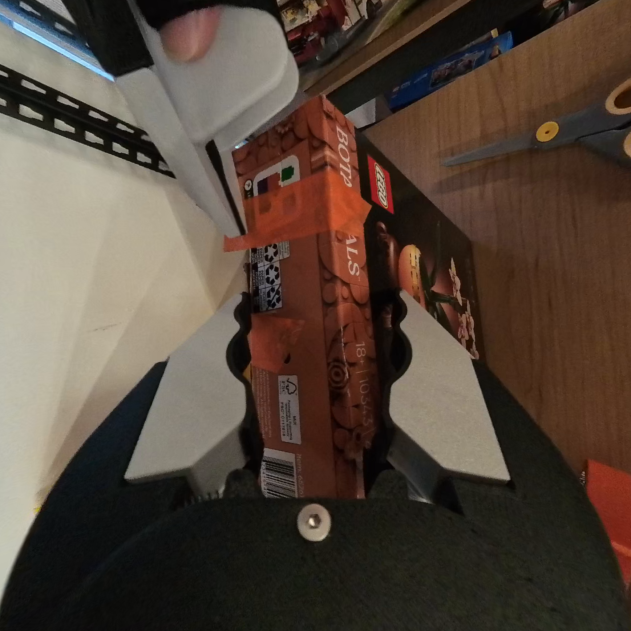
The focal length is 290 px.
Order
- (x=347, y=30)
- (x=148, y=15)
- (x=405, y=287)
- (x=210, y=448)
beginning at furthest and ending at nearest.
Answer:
(x=347, y=30), (x=405, y=287), (x=148, y=15), (x=210, y=448)

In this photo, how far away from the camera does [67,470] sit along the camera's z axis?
0.208 ft

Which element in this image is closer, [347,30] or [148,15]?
[148,15]

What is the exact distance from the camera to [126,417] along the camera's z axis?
74 mm

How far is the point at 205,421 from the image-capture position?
2.86 inches

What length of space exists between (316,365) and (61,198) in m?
0.459

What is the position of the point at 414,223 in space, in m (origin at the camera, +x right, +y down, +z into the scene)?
(0.062, -0.057, 0.182)

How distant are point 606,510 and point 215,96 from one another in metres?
0.317

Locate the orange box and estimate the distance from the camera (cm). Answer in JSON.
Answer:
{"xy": [314, 310], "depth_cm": 12.0}

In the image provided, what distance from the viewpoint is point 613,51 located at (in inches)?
9.81

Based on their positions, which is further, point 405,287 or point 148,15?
point 405,287

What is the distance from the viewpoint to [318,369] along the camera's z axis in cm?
11.7

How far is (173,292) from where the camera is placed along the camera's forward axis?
492 millimetres

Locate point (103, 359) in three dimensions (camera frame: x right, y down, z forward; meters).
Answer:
(-0.297, 0.061, 0.418)

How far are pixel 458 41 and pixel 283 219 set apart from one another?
44.9 cm

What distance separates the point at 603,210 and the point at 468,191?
118mm

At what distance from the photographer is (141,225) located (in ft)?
1.508

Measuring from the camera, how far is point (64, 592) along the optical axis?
0.046 m
